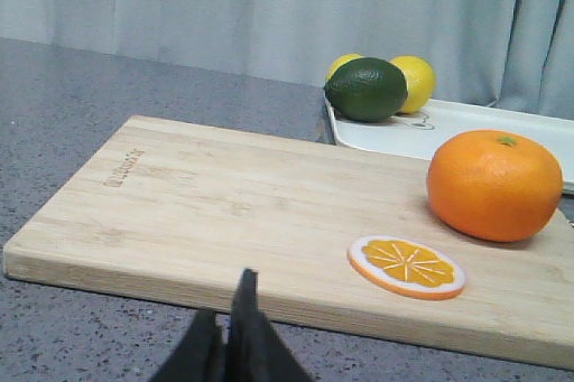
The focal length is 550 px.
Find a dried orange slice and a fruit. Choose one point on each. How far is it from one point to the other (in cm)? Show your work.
Dried orange slice: at (407, 267), depth: about 27.8 cm
Fruit: at (494, 182), depth: about 30.8 cm
Difference across the image: about 7.3 cm
Depth difference = 30.8 - 27.8 = 3.0 cm
Straight-line distance = sqrt(difference across the image^2 + depth difference^2) = sqrt(7.3^2 + 3.0^2) = 7.9 cm
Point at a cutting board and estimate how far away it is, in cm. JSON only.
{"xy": [178, 205], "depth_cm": 31.8}
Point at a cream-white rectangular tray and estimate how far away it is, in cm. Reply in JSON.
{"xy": [415, 134], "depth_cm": 58.3}
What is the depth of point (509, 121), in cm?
68.8
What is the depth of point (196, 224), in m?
0.300
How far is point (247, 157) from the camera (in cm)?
40.8
